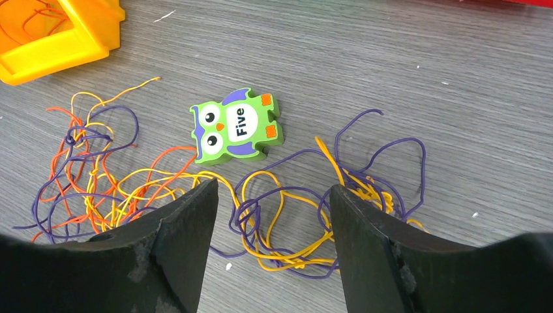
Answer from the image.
Can you estimate how wide the owl block actually is? -> ~0.07 meters
How far back from the lens is the owl block? -> ~0.21 meters
Tell me the distance from the viewpoint to the yellow bin. -> ~0.25 meters
